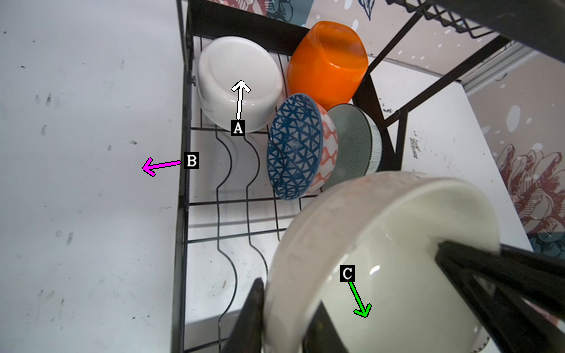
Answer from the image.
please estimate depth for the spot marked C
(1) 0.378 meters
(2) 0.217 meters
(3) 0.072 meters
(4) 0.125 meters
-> (4)
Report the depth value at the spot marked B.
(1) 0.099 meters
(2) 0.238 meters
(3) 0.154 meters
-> (2)
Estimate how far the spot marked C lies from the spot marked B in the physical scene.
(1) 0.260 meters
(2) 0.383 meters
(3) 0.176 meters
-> (1)
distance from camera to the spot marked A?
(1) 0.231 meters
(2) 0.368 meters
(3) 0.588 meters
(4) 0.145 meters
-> (1)
